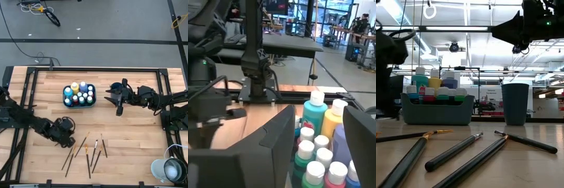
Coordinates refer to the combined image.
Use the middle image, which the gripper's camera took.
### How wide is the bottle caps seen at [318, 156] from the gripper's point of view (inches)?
approximately 1.1 inches

